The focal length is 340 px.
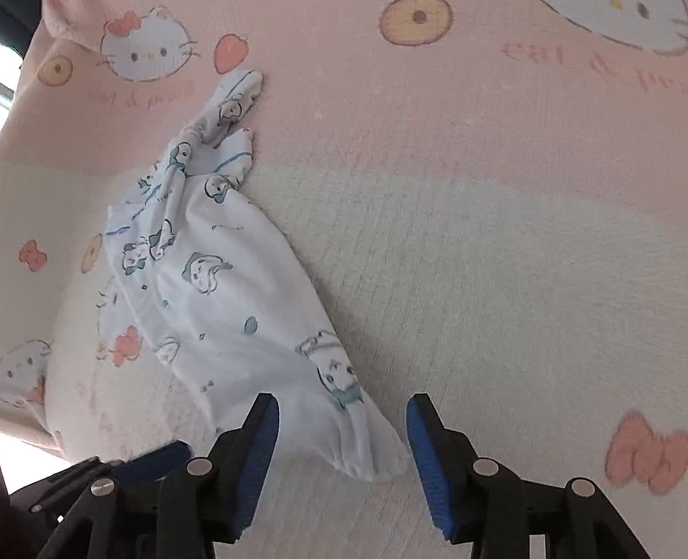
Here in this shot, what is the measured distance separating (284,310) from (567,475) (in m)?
0.172

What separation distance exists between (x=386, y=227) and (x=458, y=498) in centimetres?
14.7

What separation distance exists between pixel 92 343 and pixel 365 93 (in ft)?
1.198

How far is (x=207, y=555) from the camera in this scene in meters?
0.045

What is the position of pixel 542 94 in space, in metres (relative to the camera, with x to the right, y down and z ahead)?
(0.127, -0.122, 0.167)

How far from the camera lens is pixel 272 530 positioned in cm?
15.8

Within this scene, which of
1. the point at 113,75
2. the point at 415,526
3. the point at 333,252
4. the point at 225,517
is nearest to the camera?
the point at 225,517

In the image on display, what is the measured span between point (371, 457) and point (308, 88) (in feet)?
0.915

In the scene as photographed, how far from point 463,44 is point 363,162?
13.5 centimetres

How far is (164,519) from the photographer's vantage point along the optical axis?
0.050 meters

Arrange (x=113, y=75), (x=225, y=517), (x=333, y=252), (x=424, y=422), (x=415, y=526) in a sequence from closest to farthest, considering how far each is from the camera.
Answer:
(x=225, y=517), (x=424, y=422), (x=415, y=526), (x=333, y=252), (x=113, y=75)

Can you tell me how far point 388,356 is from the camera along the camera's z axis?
0.165 meters

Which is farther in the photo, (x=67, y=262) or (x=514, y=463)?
(x=67, y=262)

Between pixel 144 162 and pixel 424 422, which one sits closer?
pixel 424 422

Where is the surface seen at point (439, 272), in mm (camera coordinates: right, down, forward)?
(48, -4, 167)

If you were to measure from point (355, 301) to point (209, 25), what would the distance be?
1.464ft

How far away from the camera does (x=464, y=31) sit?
21.0 centimetres

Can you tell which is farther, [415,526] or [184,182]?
[184,182]

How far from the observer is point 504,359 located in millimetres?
141

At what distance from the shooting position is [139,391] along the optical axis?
0.236 m

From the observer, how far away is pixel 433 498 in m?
0.073

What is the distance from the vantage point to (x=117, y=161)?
0.390 metres

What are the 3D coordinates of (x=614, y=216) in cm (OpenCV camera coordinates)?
(14.0, -3.6, 13.3)
